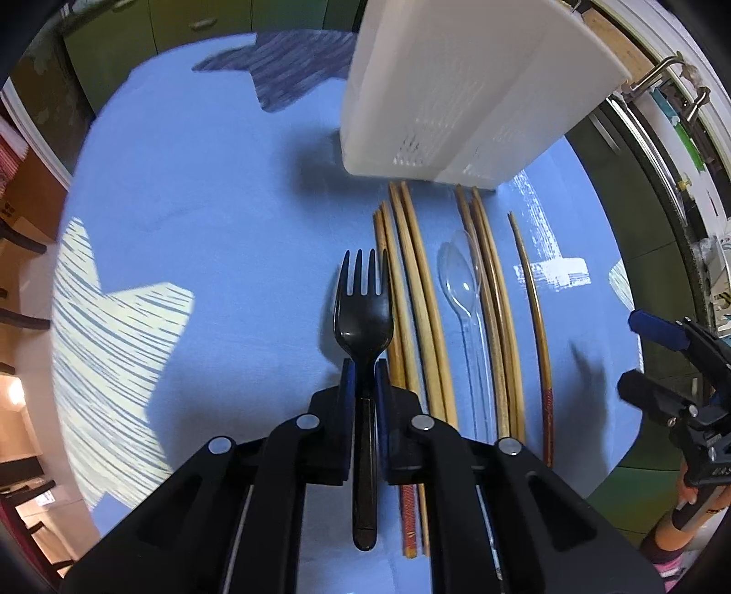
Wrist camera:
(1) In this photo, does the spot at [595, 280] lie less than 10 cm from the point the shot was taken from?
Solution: No
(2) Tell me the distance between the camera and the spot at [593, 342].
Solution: 20.2 cm
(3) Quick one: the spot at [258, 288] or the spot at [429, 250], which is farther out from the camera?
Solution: The spot at [429, 250]
